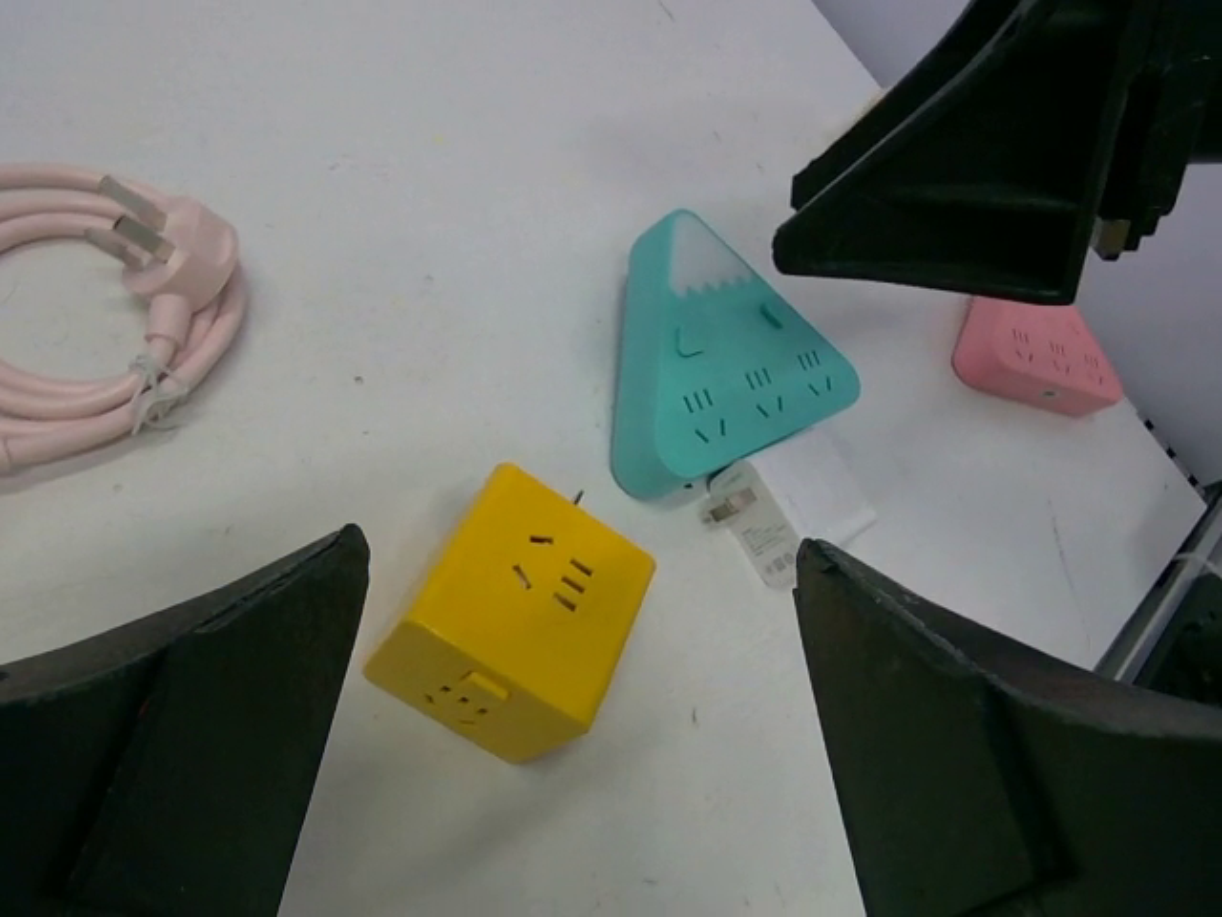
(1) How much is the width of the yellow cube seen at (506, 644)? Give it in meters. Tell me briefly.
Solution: The true width of the yellow cube seen at (506, 644) is 0.056 m.
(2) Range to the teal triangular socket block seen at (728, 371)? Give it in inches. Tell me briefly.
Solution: Measured from the camera, the teal triangular socket block seen at (728, 371) is 13.0 in away.
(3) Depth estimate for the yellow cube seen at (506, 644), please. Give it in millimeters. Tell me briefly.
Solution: The distance from the camera to the yellow cube seen at (506, 644) is 196 mm.
